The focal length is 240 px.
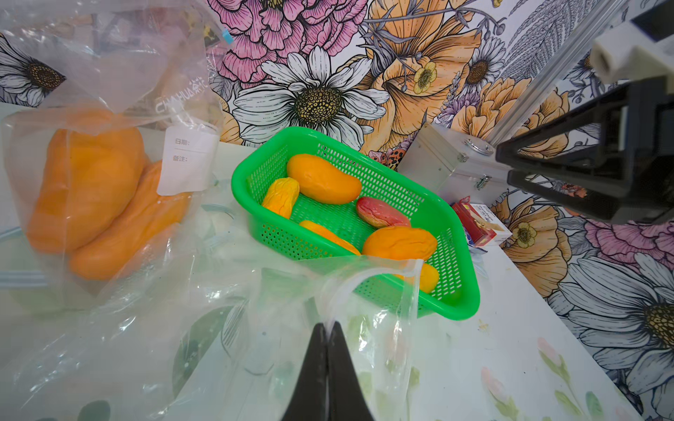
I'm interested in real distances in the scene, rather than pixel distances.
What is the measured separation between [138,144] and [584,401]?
0.741 m

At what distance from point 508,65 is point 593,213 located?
0.548 meters

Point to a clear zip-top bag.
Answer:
[364, 291]

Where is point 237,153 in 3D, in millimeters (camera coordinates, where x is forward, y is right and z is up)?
(503, -197, 101)

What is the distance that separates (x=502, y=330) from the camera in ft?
1.428

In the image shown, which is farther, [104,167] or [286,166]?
[286,166]

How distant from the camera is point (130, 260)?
0.256 m

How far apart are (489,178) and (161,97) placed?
68.9cm

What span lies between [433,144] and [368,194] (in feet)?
0.779

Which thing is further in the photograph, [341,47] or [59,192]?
[341,47]

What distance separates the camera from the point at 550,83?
62.0 centimetres

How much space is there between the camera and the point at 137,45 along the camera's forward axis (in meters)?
0.189

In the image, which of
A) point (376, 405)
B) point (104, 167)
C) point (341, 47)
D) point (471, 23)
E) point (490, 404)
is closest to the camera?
point (104, 167)

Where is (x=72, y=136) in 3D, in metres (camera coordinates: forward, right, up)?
(0.200, -0.219, 0.053)

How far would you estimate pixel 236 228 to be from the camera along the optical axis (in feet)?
1.225

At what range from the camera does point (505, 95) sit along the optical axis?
650 millimetres

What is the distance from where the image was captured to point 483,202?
682 millimetres

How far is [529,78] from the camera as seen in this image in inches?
24.83
